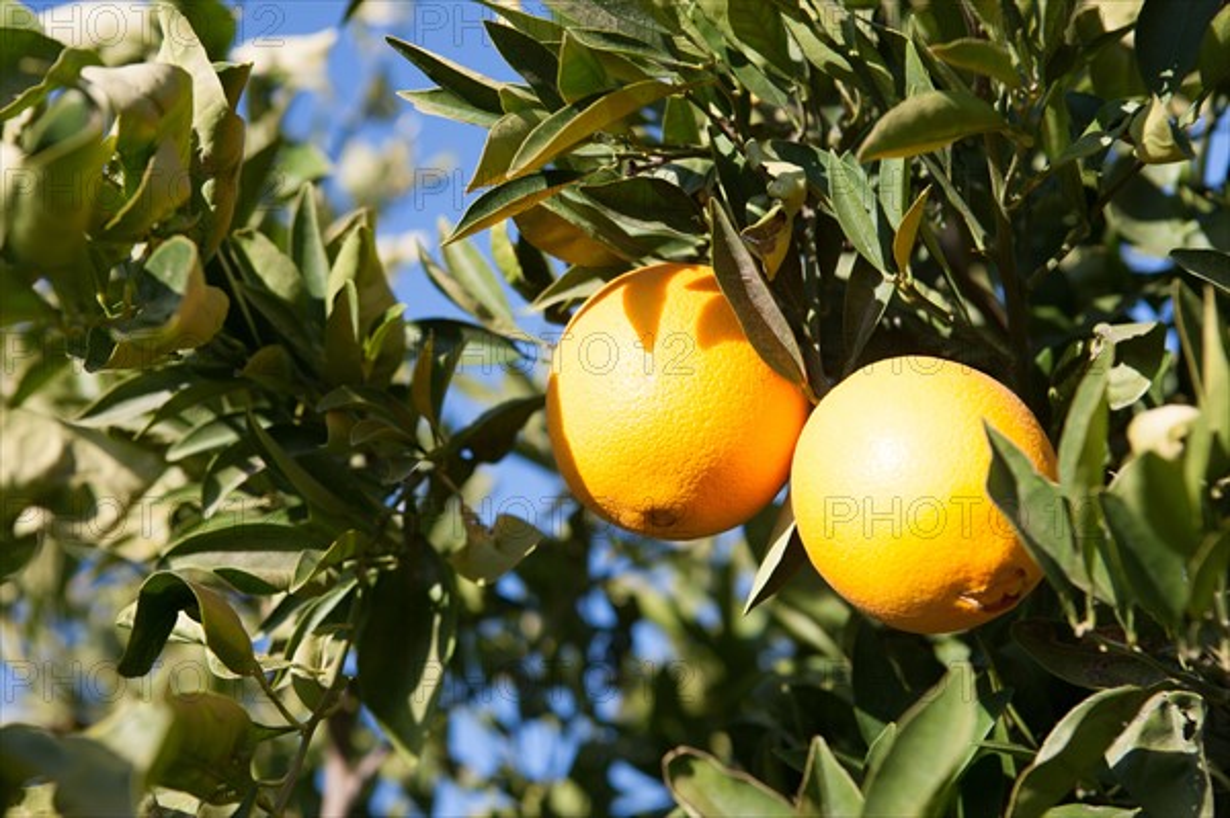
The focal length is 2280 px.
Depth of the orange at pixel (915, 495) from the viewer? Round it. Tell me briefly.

The range from the camera to the orange at pixel (915, 495) is 62 centimeters.

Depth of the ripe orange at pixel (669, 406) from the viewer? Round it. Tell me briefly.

The range from the camera to the ripe orange at pixel (669, 406) is 66 centimeters.

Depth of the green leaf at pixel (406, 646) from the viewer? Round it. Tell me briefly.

The range from the camera to the green leaf at pixel (406, 646) is 78 centimeters.

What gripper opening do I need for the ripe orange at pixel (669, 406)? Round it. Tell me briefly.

The breadth of the ripe orange at pixel (669, 406) is about 8 centimeters.

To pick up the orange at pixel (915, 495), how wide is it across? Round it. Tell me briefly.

From the image, the width of the orange at pixel (915, 495) is estimated at 8 centimeters.

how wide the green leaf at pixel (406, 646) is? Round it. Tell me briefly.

The width across the green leaf at pixel (406, 646) works out to 3 centimeters.

